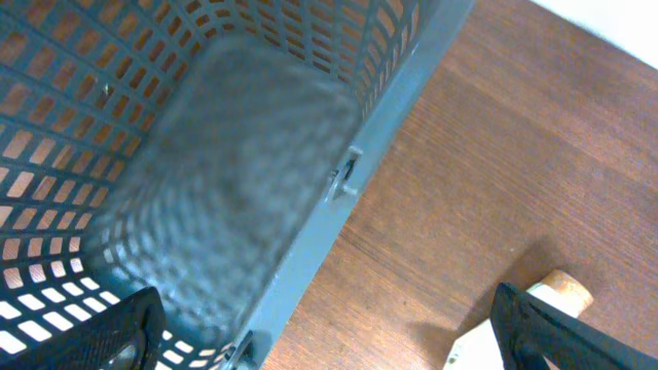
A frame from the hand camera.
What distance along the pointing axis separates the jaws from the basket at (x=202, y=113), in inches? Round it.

14 inches

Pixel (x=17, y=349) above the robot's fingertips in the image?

no

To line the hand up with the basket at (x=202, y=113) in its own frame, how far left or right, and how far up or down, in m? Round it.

0.16 meters left, 0.03 meters down

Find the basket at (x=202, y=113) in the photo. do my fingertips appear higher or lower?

lower

